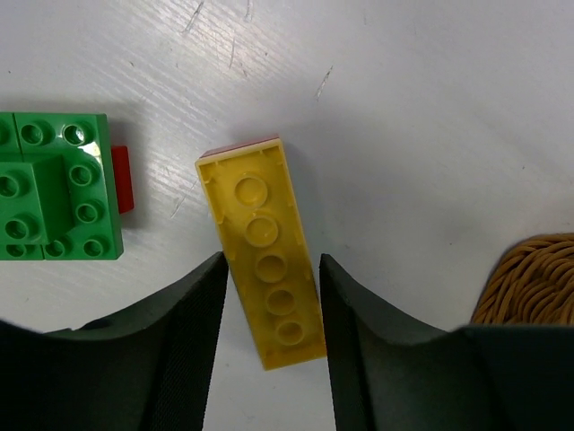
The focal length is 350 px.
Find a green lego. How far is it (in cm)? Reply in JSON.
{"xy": [74, 215], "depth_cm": 14.8}
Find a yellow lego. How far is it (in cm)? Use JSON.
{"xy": [246, 181], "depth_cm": 13.0}
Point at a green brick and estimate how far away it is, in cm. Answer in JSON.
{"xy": [34, 197], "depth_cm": 12.7}
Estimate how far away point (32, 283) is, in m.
0.188
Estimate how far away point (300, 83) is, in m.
0.165
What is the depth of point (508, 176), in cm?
18.7
